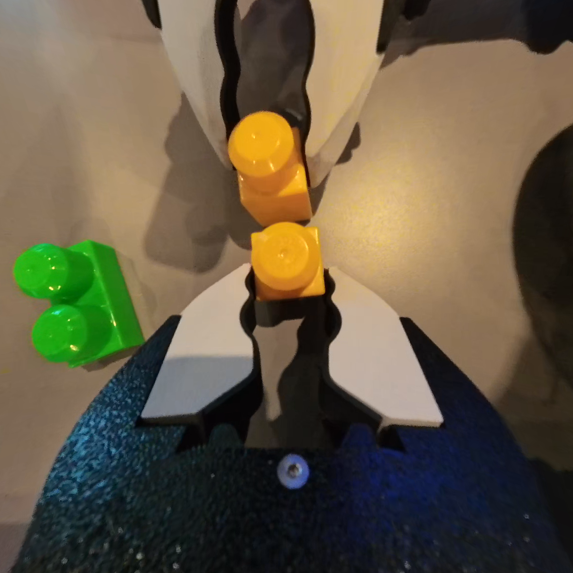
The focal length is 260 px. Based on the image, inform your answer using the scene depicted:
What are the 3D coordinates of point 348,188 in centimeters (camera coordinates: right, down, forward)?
(3.7, -5.9, 16.0)

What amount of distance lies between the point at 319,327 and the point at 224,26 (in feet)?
0.456

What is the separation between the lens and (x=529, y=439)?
5.54 inches

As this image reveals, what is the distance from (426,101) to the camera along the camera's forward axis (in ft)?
0.529

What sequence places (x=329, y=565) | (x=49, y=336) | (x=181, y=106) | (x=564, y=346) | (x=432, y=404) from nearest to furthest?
(x=329, y=565) < (x=432, y=404) < (x=49, y=336) < (x=564, y=346) < (x=181, y=106)

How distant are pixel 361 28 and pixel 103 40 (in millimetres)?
191

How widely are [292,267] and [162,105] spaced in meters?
0.155

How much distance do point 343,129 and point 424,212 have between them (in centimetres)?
7.8

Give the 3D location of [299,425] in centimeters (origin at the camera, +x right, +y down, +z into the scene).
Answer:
(0.8, 7.9, 14.9)

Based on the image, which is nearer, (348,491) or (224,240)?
(348,491)

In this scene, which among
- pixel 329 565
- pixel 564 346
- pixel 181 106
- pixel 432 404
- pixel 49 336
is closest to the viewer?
pixel 329 565

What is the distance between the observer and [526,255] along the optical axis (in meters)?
0.150

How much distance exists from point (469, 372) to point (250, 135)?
16.4cm

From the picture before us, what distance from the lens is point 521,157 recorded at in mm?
155

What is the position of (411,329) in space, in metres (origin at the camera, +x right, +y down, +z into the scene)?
(0.042, 0.015, 0.088)

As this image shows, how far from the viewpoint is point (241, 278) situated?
11.5 cm

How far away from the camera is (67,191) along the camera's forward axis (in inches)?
6.72

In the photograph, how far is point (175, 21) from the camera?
9.6 cm

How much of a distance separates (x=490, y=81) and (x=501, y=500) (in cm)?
21.6

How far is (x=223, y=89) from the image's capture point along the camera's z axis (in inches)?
4.19

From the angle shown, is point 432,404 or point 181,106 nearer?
point 432,404

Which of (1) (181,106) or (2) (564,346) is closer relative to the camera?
(2) (564,346)

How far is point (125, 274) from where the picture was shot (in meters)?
0.164
